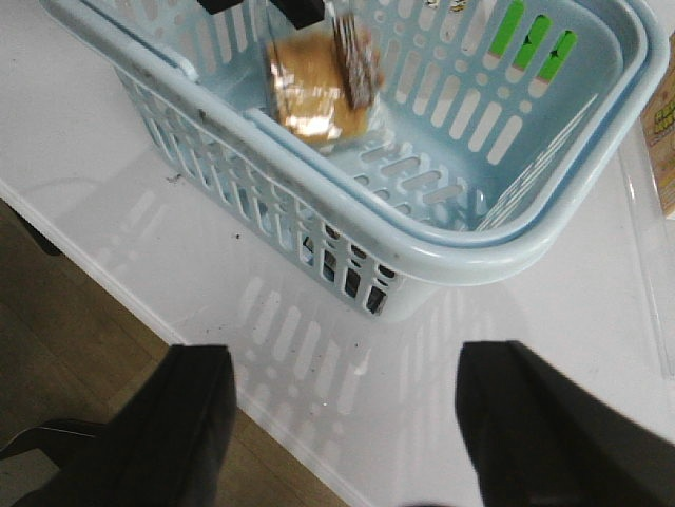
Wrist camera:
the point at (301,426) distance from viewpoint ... 35 cm.
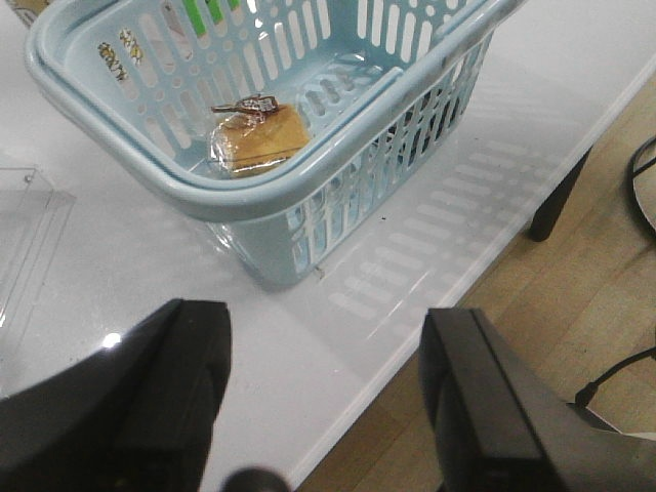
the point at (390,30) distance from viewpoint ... 49 cm.
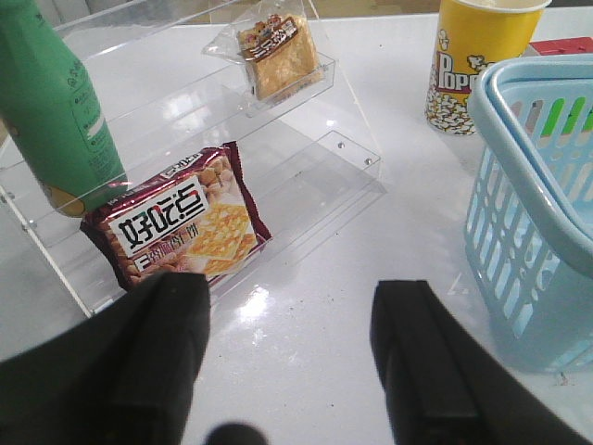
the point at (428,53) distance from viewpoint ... 76 cm.
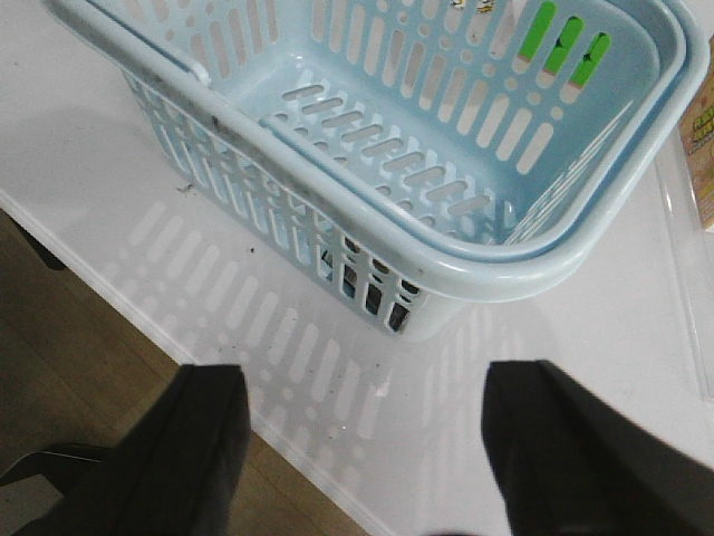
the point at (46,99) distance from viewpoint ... 46 cm.
